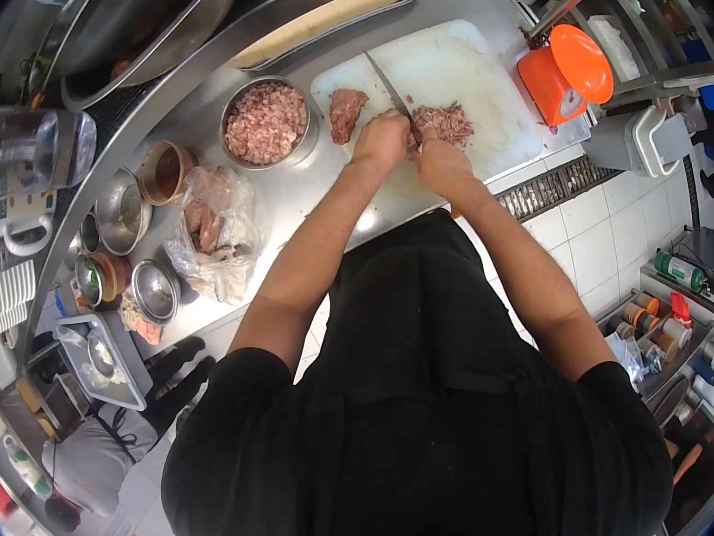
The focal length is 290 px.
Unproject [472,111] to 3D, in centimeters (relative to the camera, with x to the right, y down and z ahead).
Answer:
(22.9, -30.9, 46.9)

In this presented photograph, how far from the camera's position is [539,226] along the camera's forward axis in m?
1.314

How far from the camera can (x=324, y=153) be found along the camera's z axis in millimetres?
545

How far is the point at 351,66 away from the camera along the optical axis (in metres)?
0.461

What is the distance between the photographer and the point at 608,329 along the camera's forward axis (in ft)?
4.075

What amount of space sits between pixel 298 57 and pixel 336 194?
0.369m

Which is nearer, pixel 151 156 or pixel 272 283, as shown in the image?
pixel 272 283

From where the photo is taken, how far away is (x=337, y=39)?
460mm

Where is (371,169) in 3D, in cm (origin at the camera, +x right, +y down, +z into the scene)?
(2.3, -14.9, 41.5)

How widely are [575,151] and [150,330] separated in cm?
209.9

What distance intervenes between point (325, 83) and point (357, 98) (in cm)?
8.3

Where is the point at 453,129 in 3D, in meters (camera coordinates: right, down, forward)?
(0.185, -0.263, 0.475)

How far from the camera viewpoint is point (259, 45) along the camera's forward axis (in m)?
0.444

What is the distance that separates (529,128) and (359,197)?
0.404m

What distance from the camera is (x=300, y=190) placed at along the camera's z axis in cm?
56.4

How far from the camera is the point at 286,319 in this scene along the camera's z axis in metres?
0.334

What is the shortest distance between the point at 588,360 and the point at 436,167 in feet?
1.102

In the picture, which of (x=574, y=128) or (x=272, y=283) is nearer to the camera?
(x=272, y=283)

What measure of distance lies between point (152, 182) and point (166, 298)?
1.010ft

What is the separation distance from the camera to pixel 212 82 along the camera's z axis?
0.507 meters

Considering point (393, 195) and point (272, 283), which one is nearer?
point (272, 283)
